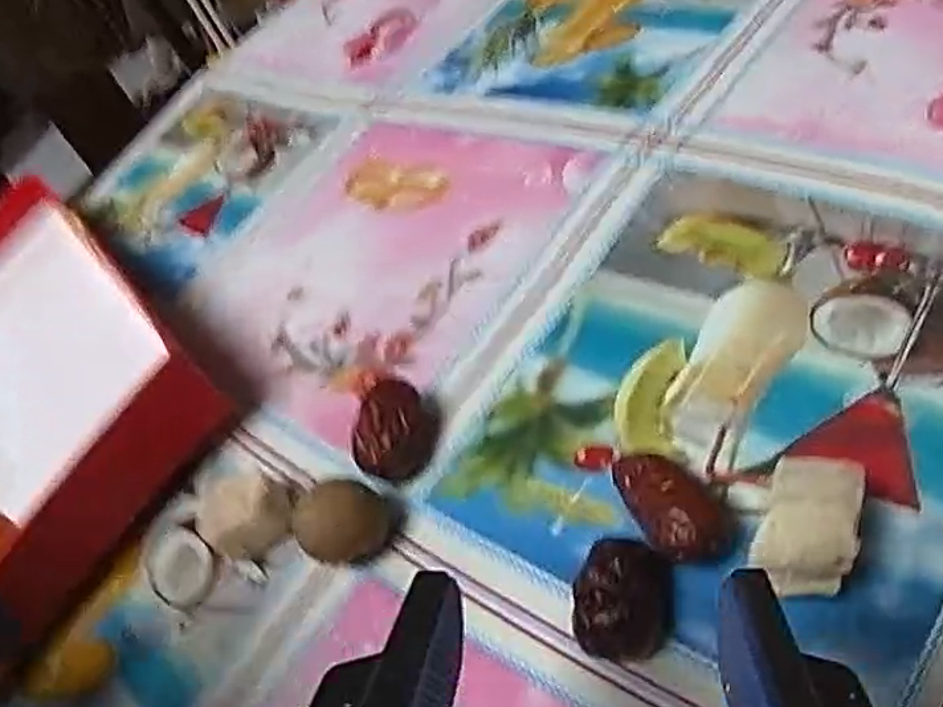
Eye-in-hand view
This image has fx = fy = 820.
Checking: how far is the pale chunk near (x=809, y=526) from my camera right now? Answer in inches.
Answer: It's roughly 5.7 in from the lens.
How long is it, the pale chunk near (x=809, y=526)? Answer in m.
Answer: That's around 0.027 m.
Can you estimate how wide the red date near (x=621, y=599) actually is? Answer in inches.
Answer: The red date near (x=621, y=599): about 0.8 in.
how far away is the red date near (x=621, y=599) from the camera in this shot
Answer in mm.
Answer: Roughly 156 mm.
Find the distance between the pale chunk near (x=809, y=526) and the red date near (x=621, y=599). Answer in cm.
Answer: approx 3.9 cm
